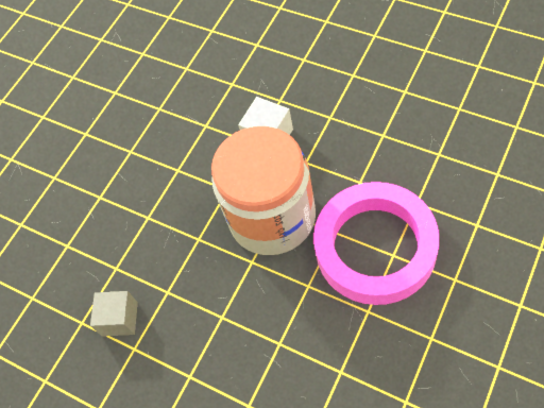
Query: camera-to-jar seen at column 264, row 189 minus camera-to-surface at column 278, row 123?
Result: Approx. -105 mm
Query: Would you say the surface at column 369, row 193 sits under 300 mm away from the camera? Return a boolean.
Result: False
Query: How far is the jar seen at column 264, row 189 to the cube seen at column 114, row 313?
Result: Approx. 173 mm
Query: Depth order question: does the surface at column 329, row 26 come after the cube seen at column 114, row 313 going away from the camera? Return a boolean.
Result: True
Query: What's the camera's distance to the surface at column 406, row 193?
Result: Approx. 625 mm
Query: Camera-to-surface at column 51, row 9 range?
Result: Approx. 827 mm
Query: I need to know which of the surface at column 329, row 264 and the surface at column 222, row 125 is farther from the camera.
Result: The surface at column 222, row 125
